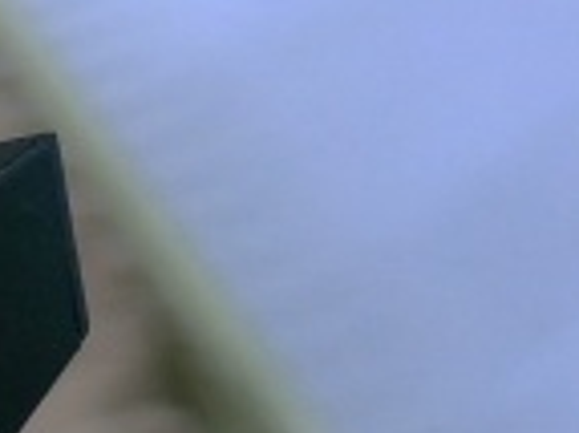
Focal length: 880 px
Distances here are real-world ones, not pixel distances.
- Please give distance of the spot at pixel (285, 95) from the spot at pixel (6, 127).
- 7.4 centimetres.
- Straight-line distance, the spot at pixel (212, 220) to the spot at pixel (123, 309)?
- 3.1 centimetres.
- Report the depth value at the spot at pixel (285, 95).
- 25.2 centimetres.
- Work out whether the spot at pixel (536, 180) or the spot at pixel (576, 426) is the more distant one.
- The spot at pixel (536, 180).
